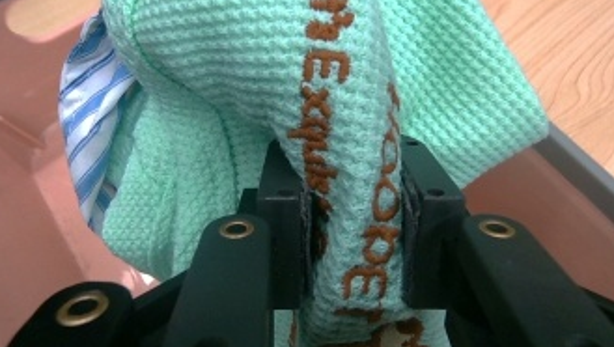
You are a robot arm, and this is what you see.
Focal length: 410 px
Query: distance camera the spot at [560, 159]
[metres] A rough figure will do.
Result: 0.15 meters
Query: What distance is the spot at [327, 12] from the camera at in metres? A rough figure will do.
Result: 0.08 meters
Query: How far from the camera would you say the can is in metres? A rough figure will do. Not visible? Then just say "skip".
Result: skip
Query: Where in the image do you see a blue-striped fabric, and how far from the camera (in metres)? Not visible? Then just say "skip".
Result: [92, 125], 0.11 meters
